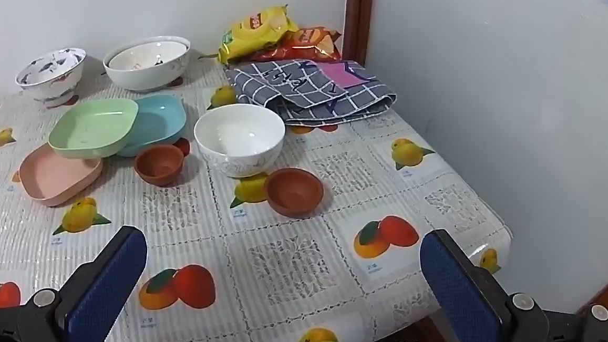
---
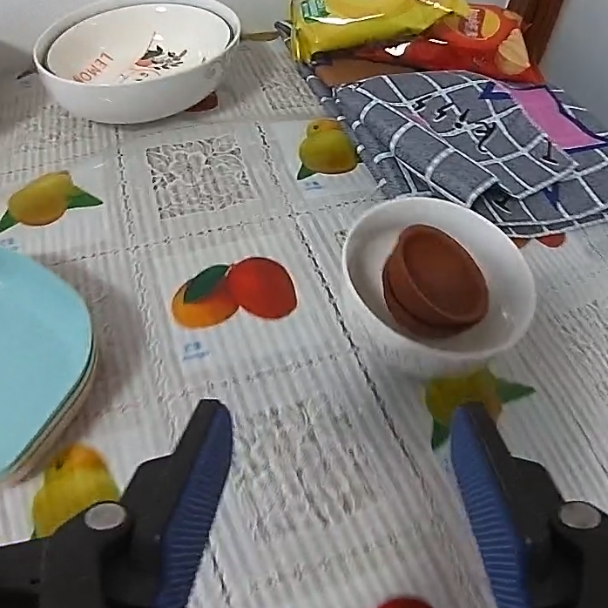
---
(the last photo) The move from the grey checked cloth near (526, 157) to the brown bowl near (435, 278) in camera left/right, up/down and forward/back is 0.110 meters left, 0.110 meters down and 0.133 meters back.
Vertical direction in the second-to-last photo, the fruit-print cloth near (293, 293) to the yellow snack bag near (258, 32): up.
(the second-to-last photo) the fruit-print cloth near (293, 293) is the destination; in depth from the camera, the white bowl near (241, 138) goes closer
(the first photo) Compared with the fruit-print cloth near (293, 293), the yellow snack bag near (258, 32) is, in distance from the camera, farther.
